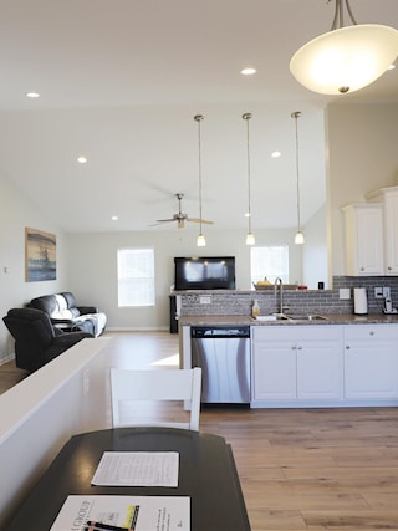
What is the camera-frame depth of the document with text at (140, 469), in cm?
115.3
